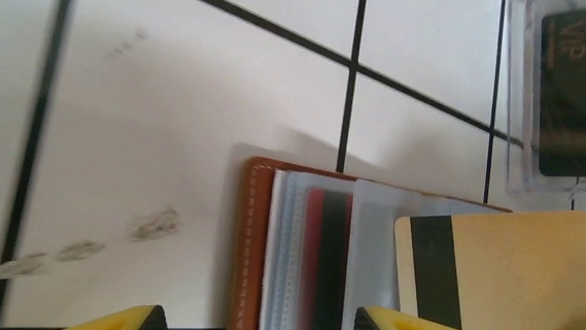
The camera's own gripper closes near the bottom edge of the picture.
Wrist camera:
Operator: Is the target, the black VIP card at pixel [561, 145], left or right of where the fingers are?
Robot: Right
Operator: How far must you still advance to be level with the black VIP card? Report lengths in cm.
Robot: 13.1 centimetres
